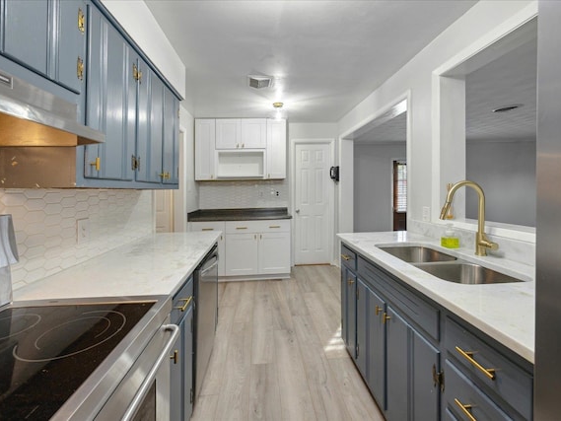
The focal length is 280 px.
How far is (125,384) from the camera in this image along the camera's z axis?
716 mm

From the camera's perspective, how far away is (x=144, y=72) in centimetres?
182

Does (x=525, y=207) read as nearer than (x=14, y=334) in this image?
No

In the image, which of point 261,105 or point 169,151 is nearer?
point 169,151

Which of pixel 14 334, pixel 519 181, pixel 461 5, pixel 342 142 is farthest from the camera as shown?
pixel 519 181

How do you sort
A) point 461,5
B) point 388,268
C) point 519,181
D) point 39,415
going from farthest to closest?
point 519,181, point 461,5, point 388,268, point 39,415

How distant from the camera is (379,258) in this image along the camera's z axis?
1.56m

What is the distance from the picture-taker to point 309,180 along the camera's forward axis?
4937 millimetres

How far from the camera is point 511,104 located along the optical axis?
3.67 m

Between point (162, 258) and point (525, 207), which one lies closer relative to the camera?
point (162, 258)

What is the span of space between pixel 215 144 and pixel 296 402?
3631mm

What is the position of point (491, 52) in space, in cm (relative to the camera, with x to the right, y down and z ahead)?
(131, -98, 176)

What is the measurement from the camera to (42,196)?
1.28 metres

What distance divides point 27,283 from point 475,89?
420 cm

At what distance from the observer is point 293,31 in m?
2.13

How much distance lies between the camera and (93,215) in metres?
1.69

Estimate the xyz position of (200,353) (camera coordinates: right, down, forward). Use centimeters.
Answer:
(-49, 88, 176)

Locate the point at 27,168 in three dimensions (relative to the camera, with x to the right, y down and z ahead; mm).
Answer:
(-942, -158, 1060)

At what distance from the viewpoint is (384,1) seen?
1805 millimetres

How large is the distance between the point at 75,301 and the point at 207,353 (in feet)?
3.99

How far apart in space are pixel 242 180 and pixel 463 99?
3.29 m

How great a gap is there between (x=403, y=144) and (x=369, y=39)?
4.45 meters

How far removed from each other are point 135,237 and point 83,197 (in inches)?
29.9
